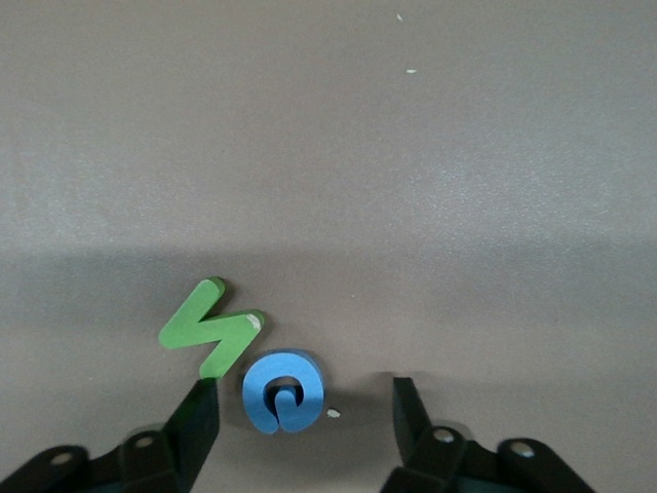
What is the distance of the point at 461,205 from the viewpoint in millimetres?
157

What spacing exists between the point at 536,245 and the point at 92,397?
0.618 ft

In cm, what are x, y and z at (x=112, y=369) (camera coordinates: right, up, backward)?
(-8.8, -4.9, -15.9)

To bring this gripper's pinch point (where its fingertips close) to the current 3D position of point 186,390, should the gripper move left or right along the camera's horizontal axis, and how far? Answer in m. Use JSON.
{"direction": "left", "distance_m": 0.047}

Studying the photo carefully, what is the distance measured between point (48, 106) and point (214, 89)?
0.221ft

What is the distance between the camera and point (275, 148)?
0.157m

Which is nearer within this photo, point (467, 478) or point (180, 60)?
point (467, 478)

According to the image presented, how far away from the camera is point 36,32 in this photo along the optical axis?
0.158m

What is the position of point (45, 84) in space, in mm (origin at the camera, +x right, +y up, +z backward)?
(-115, 66, -158)

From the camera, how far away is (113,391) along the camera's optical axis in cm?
15.9

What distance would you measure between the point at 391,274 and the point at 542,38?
111 millimetres

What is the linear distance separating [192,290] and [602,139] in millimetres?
174

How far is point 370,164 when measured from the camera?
6.19 inches

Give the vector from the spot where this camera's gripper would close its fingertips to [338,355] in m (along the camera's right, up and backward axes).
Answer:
(0.014, 0.017, 0.006)

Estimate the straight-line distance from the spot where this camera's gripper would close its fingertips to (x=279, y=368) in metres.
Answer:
0.021

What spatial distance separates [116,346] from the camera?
0.522 ft

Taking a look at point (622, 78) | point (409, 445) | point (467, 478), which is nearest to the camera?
point (467, 478)

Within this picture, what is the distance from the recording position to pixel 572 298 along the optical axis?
0.157 meters

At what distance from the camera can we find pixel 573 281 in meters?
0.157

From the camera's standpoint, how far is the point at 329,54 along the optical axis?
157mm

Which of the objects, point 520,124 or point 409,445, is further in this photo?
point 520,124

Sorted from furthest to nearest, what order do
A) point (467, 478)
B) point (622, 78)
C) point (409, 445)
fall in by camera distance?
point (622, 78) > point (409, 445) > point (467, 478)

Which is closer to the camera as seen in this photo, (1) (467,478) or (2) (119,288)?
(1) (467,478)

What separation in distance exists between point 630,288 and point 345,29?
0.153 metres

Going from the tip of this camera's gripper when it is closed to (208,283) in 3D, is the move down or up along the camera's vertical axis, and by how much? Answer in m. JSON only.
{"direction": "up", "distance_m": 0.046}

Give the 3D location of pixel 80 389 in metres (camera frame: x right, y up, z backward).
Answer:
(-0.102, -0.057, -0.160)

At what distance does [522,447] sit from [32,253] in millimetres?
186
